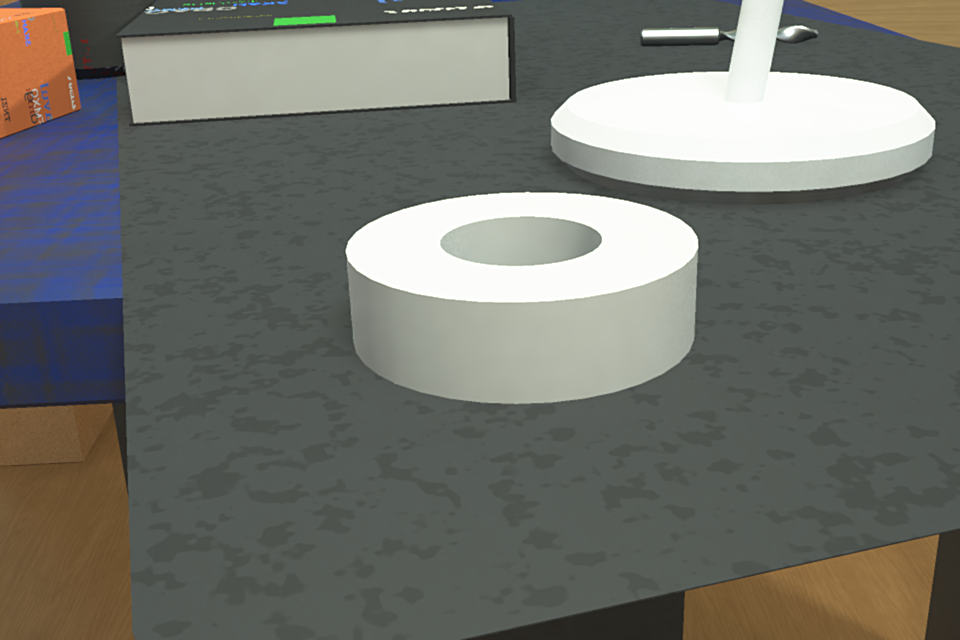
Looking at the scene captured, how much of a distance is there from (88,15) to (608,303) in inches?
16.19

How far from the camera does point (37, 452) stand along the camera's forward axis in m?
1.90

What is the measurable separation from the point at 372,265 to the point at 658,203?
0.12 m

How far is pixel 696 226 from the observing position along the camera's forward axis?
0.942 feet

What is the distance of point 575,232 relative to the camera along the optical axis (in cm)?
23.1

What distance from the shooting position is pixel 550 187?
32.7 cm

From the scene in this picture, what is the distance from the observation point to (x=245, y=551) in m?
0.15

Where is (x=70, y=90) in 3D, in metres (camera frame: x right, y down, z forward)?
(-0.167, -0.094, 0.456)

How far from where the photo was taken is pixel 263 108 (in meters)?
0.44

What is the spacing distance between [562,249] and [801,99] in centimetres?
14.6

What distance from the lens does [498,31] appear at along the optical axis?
0.44 m

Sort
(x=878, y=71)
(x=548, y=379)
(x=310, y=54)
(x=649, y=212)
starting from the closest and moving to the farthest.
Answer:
(x=548, y=379)
(x=649, y=212)
(x=310, y=54)
(x=878, y=71)

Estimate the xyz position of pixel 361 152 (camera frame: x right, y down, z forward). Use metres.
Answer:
(-0.040, -0.056, 0.376)

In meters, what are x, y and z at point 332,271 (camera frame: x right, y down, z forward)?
(-0.035, -0.011, 0.264)

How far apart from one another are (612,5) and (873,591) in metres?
1.05

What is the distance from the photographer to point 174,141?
402 mm

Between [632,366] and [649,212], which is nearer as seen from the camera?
[632,366]

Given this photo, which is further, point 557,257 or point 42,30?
point 42,30

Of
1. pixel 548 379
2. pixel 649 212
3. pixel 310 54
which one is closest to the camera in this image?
pixel 548 379

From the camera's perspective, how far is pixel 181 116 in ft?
1.42

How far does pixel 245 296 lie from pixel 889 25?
2.67 m

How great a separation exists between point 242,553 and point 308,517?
1.2 centimetres
